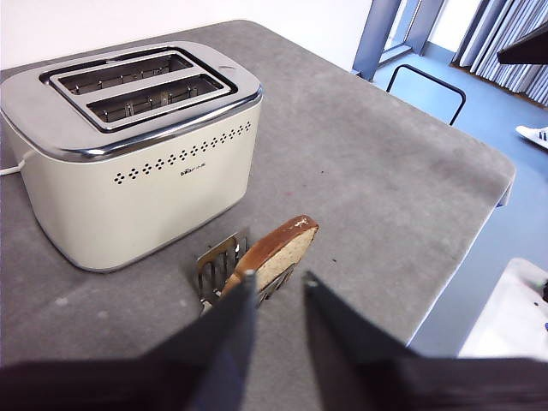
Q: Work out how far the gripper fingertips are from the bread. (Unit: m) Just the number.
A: 0.204
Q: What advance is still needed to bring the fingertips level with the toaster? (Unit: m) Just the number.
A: 0.223
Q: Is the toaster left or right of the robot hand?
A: left
